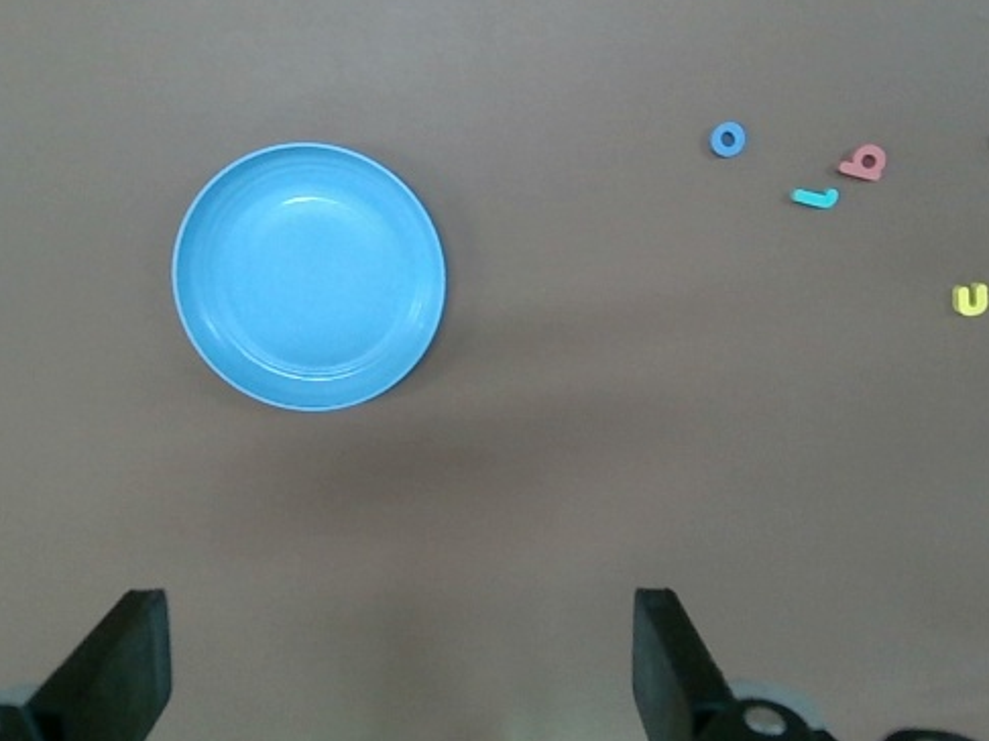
the depth at the blue plate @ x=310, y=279 (millimeters)? Leave out the unit.
589
Sideways adjustment for the blue plate (millimeters)? Leave out the unit. Use signs: + is right.
-98
